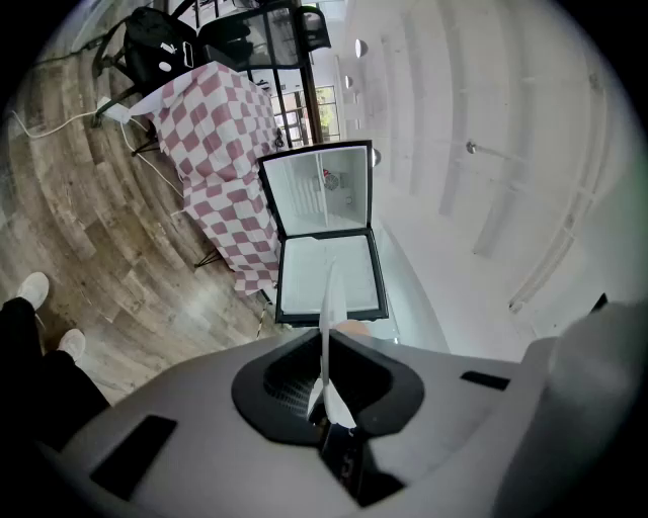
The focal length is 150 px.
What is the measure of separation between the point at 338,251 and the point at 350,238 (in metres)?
0.087

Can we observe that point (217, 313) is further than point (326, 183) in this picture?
Yes

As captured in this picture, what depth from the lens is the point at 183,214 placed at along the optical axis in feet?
2.762

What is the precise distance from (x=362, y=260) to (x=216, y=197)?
2.169ft

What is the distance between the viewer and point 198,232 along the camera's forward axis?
0.987 meters

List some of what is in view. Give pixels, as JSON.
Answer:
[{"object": "plate", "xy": [328, 335]}]

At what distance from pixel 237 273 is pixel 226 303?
609 millimetres

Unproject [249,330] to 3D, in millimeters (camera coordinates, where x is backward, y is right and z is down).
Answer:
(-1523, -824, 824)

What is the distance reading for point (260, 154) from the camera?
0.598 m

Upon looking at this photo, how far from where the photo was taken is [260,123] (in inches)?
22.72

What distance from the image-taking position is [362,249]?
669mm

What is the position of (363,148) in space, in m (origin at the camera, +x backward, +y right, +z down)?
(-0.495, 0.154, -0.412)

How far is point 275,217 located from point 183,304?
88.9 cm

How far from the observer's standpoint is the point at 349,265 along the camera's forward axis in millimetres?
645

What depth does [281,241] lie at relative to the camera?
0.713 metres

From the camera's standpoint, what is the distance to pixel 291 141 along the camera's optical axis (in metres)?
0.928

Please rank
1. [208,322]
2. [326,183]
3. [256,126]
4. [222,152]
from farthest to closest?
1. [208,322]
2. [326,183]
3. [256,126]
4. [222,152]

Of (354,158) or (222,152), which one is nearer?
(222,152)
